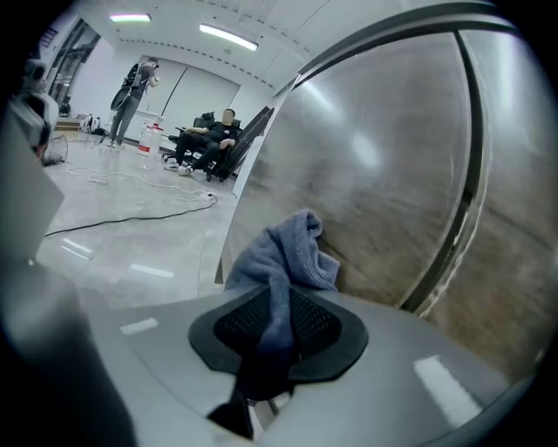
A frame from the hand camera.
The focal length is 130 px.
<question>Camera distance of the cloth at (282, 254), in cm?</question>
<answer>approximately 10.8 cm</answer>
<question>From the camera, how far is the surface at (268, 257), in cm?</question>
<answer>approximately 10.8 cm</answer>
<question>I'd like the distance from the camera to the surface at (173, 195). (Unit: cm)</question>
<answer>approximately 83.0 cm</answer>
